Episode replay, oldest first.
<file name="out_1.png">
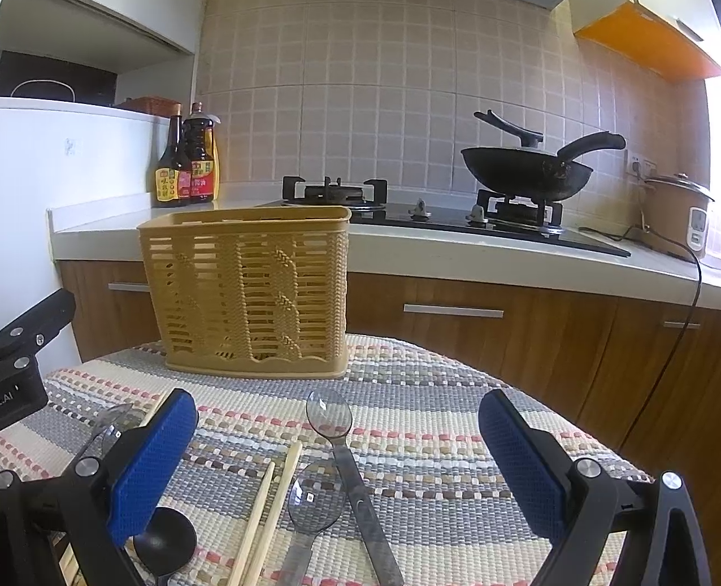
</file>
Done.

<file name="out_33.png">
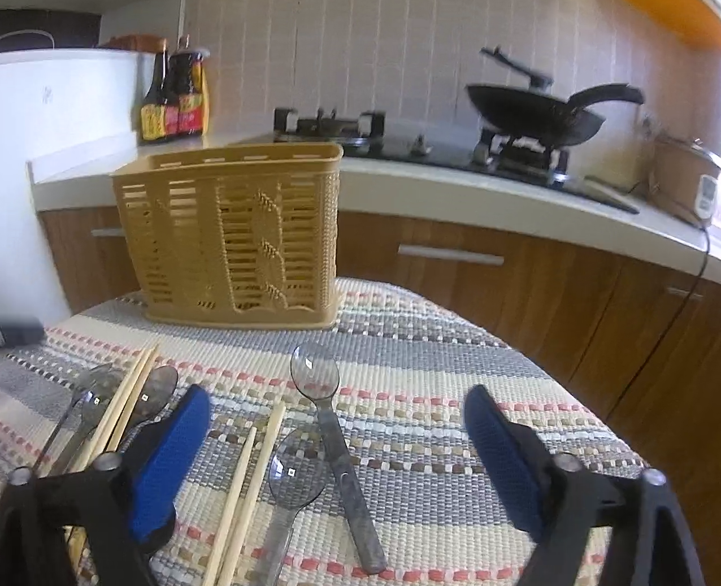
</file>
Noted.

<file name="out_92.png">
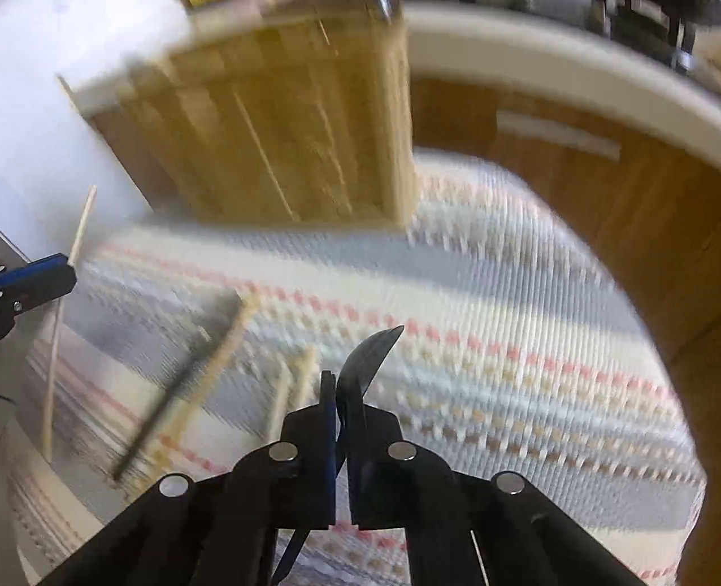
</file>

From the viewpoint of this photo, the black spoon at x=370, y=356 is 14.4 centimeters away.
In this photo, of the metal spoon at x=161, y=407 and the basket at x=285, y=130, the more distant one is the metal spoon.
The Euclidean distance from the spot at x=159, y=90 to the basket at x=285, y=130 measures 8.2 centimeters.
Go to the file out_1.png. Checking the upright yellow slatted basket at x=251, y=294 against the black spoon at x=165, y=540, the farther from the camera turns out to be the upright yellow slatted basket.
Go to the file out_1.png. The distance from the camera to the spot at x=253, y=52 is 84.2 centimeters.
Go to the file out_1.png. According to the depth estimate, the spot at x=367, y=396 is 28.7 centimeters from the camera.
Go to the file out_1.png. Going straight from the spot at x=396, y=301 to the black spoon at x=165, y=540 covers 38.6 centimeters.
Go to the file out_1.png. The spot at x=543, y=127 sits 88.2 centimeters from the camera.
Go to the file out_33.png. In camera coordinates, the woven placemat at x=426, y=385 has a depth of 24.6 centimeters.
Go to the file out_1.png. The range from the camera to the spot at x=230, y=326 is 28.5 centimeters.
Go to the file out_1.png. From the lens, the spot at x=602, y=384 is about 50.3 centimeters away.
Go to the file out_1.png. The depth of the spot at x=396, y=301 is 46.1 centimeters.
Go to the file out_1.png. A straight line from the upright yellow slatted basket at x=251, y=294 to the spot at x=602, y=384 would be 60.2 centimeters long.
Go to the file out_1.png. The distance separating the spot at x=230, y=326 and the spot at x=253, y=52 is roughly 97.2 centimeters.
